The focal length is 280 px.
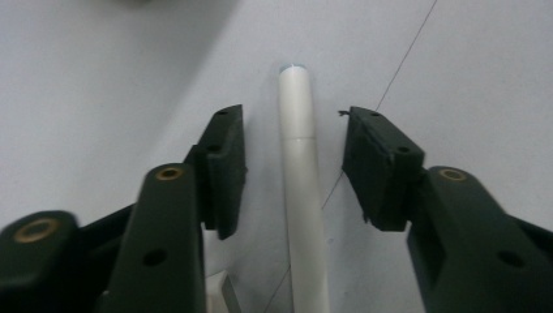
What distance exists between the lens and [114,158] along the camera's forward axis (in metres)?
0.111

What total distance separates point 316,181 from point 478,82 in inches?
3.12

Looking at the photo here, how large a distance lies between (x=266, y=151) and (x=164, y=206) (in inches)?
2.20

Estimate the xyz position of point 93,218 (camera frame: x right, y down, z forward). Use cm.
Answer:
(-7.2, 2.4, 11.0)

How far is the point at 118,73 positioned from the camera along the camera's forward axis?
0.374 feet

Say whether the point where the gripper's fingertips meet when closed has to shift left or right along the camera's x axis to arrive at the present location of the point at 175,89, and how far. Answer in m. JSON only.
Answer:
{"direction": "left", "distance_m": 0.045}

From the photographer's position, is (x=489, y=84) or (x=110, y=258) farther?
(x=489, y=84)

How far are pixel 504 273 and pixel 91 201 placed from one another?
127 millimetres

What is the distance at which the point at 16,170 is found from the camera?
0.111 meters

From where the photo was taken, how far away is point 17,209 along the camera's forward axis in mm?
110

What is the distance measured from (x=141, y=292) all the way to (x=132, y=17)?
0.113 meters

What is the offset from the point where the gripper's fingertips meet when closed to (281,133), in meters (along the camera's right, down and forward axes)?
(-0.003, -0.004, -0.002)

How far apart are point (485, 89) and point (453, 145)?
28 millimetres

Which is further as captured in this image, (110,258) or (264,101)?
(264,101)

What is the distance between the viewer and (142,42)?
115 mm

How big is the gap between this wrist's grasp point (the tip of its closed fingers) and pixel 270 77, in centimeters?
2.9

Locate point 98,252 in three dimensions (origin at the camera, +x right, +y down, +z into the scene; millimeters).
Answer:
(-40, 22, 63)

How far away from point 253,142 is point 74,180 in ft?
0.236

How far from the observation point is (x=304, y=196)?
10.3 centimetres

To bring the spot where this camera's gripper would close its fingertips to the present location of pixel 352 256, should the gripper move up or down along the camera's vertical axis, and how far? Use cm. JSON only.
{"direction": "down", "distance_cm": 4.3}

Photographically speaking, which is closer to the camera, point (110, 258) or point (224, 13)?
point (110, 258)

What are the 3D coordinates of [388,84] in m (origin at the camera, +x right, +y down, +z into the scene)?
(0.045, -0.030, 0.115)

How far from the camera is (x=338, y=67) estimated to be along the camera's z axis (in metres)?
0.115

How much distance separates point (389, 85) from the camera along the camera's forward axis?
0.115 meters

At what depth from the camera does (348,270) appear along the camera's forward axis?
10.8 centimetres
